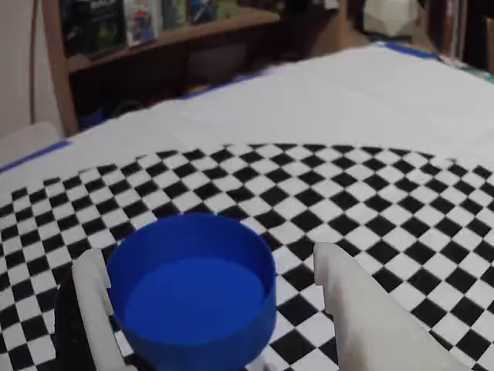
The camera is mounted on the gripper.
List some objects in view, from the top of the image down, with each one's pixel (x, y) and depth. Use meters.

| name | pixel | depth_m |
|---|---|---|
| game case | [139, 15] | 0.761 |
| wooden shelf | [247, 17] | 0.959 |
| game case | [93, 28] | 0.721 |
| black white checkered mat | [421, 224] | 0.312 |

